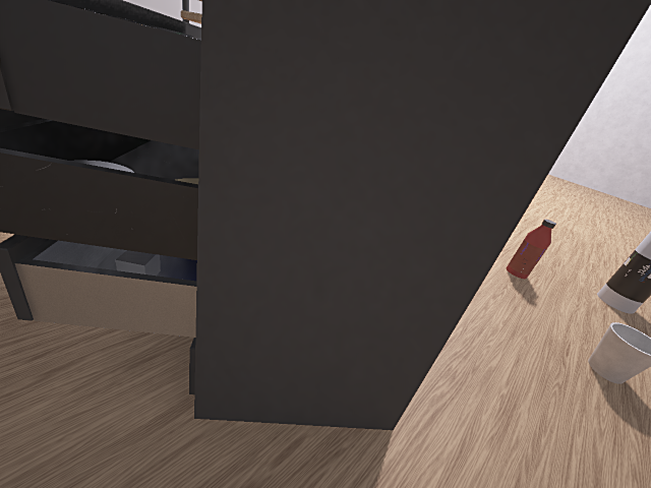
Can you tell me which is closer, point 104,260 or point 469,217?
point 469,217

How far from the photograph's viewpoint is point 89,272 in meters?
0.27

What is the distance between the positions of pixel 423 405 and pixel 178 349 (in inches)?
14.17

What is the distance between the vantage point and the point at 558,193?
7.052 ft

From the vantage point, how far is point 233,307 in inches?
10.74

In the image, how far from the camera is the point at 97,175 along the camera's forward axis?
8.93 inches

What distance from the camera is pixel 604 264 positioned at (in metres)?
1.11

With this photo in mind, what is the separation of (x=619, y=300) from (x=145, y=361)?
3.672ft

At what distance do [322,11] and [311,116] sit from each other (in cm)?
5.4

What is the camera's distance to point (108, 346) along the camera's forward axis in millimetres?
409

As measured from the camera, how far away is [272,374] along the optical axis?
324 millimetres

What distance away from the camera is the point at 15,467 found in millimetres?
285

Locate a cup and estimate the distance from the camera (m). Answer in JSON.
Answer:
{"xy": [622, 355], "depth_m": 0.546}

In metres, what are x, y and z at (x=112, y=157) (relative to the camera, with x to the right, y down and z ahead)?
(-0.284, -0.116, 0.405)

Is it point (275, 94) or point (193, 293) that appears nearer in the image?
point (275, 94)

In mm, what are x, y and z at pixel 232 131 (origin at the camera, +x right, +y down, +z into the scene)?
(-60, -73, 197)

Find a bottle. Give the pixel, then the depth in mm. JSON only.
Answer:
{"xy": [531, 250], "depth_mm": 824}

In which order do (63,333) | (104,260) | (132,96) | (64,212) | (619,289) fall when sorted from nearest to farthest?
(132,96)
(64,212)
(104,260)
(63,333)
(619,289)

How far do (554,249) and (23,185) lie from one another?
1.41 m
